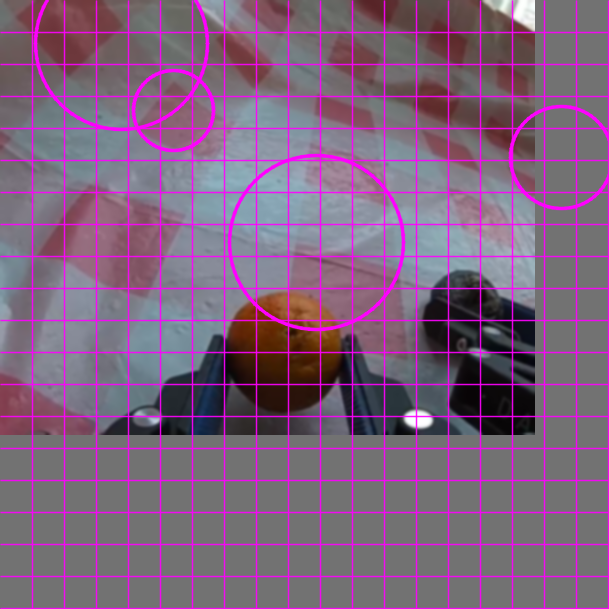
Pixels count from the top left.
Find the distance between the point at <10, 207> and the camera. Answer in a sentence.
It's roughly 15.5cm from the lens.

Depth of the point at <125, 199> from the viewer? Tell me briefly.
Somewhere near 18.7cm.

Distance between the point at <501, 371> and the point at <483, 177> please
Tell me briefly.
Roughly 28.9cm in a straight line.

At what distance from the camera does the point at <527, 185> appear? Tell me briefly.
Somewhere near 34.0cm.

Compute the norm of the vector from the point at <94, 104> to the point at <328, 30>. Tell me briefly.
About 29.8cm.

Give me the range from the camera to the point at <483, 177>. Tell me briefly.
31.8cm.

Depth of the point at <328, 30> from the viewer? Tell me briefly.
About 40.3cm from the camera.

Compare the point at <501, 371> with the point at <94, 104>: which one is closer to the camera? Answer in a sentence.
It's the point at <501, 371>.

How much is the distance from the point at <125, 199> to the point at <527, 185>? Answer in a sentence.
The distance is about 38.6cm.

